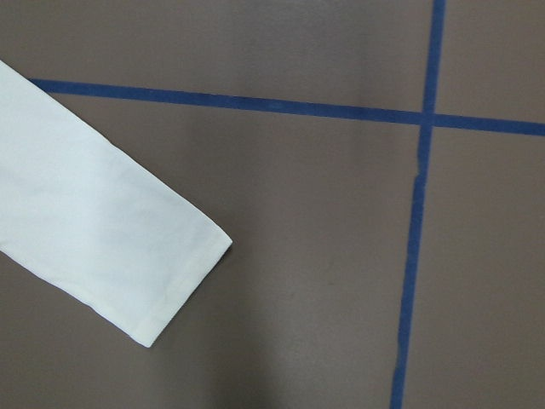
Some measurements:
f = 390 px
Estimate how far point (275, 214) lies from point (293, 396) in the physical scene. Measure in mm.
154 millimeters
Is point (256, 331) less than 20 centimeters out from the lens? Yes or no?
no
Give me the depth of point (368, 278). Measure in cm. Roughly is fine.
32 centimeters
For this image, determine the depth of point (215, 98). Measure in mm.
316 millimeters
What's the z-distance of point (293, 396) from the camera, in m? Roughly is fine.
0.33 meters
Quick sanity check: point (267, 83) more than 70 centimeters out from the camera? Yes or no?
no
